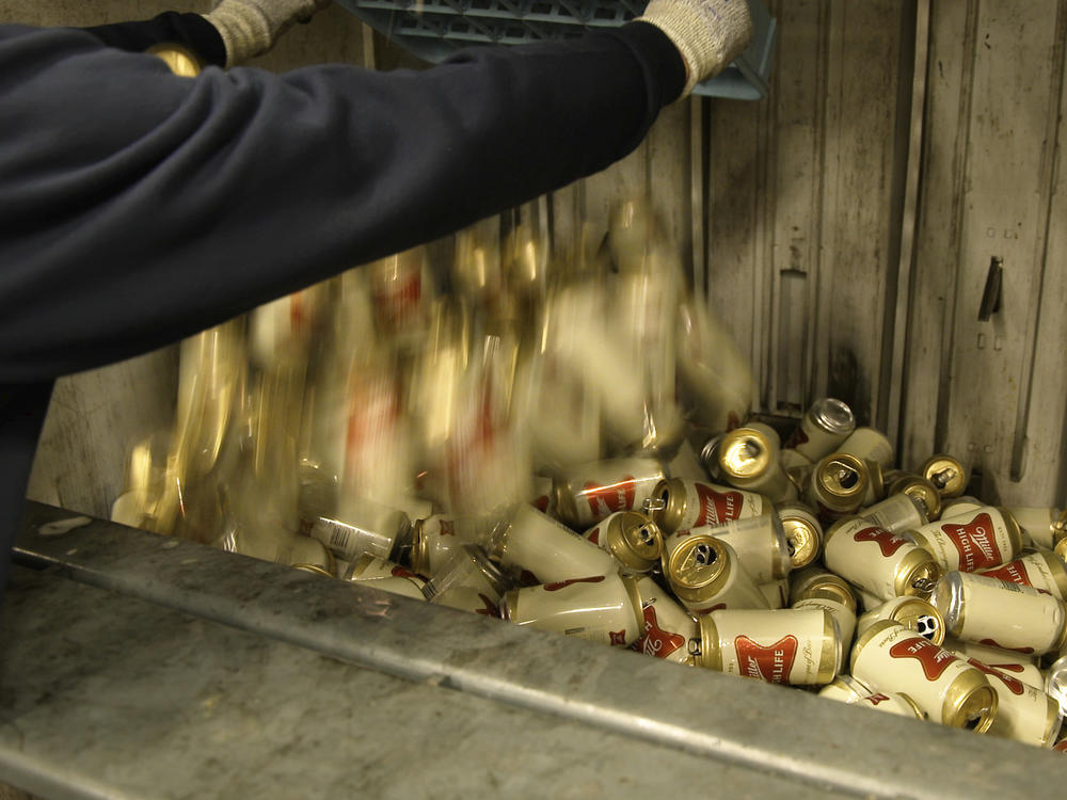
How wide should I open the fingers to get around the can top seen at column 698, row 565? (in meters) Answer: 0.054 m
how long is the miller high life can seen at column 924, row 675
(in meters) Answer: 0.118 m
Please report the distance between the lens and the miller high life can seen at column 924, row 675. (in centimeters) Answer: 115.7 cm
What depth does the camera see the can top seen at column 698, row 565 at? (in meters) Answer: 1.276 m
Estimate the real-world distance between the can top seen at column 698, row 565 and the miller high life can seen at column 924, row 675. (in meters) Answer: 0.209 m
